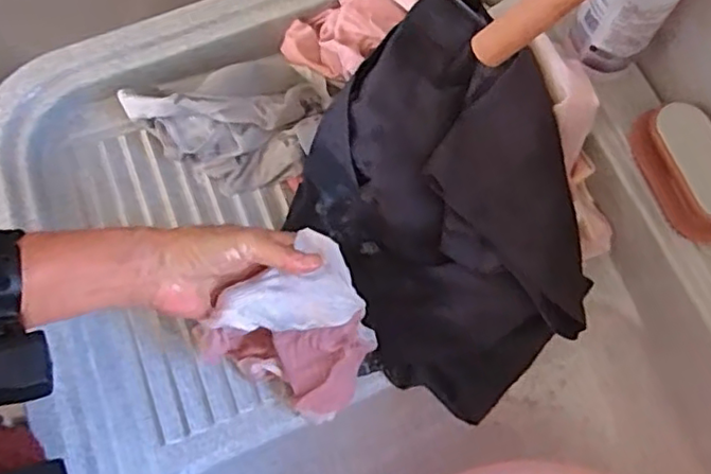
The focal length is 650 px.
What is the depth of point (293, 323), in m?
0.44
